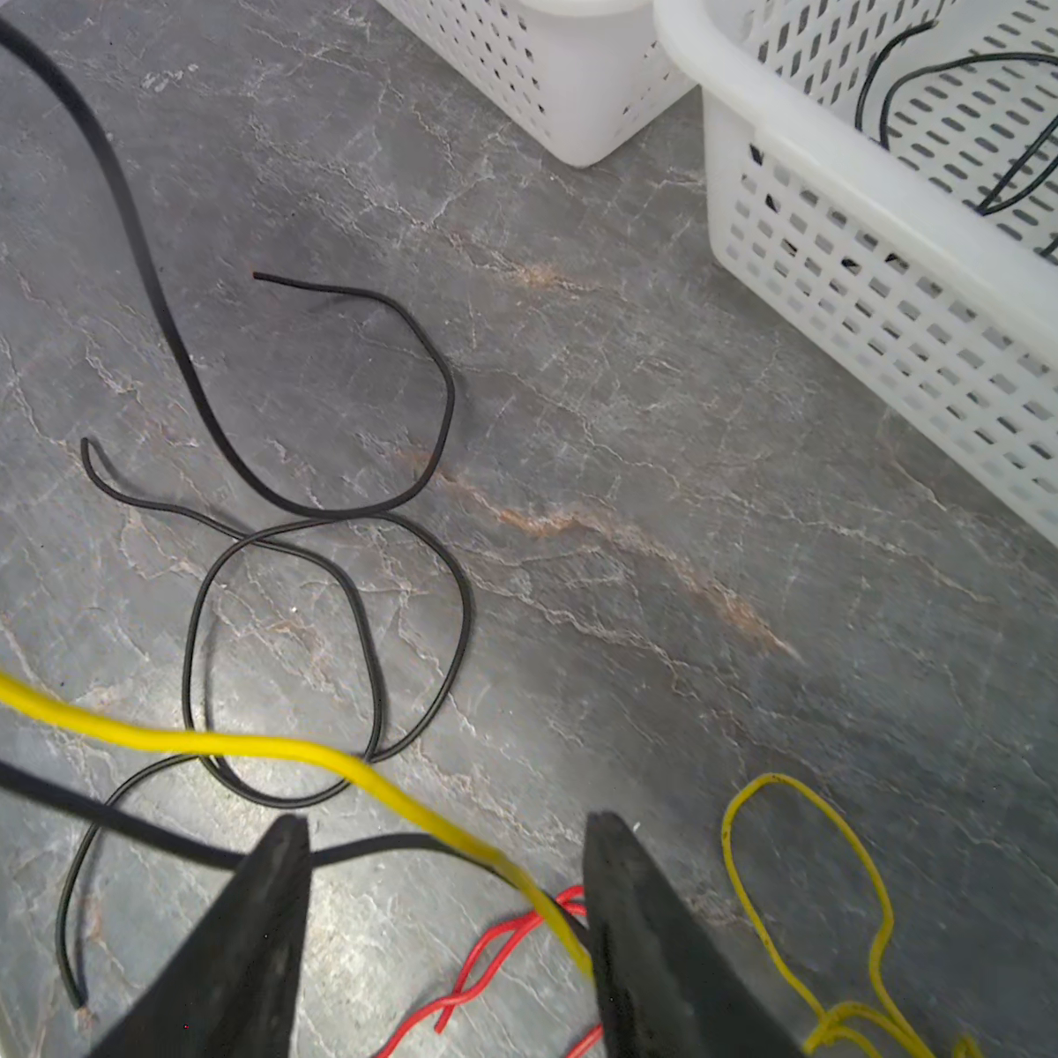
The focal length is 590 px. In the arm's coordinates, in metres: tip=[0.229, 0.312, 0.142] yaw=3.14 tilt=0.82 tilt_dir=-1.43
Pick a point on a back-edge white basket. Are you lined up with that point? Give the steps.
Back-edge white basket: at (568, 63)
Where the gripper would land, going straight down: (491, 784)
Offset right in the picture ≈ 0.041 m
Offset up in the picture ≈ 0.238 m
Picture right, in the arm's axes = (cos(yaw), sin(yaw)) = (cos(3.14), sin(3.14)) = (-1.000, 0.002)
Picture up, in the arm's axes = (-sin(yaw), cos(yaw)) = (-0.002, -1.000)
Move = offset right · picture right + offset up · picture up = 0.041 · (-1.000, 0.002) + 0.238 · (-0.002, -1.000) = (-0.041, -0.238) m
New position = tip + move = (0.229, 0.312) + (-0.041, -0.238) = (0.188, 0.074) m
Distance to move = √((-0.041)² + (-0.238)²) = 0.242 m
Lined up (within 0.02 m)? 0.242 ≥ 0.02, so no
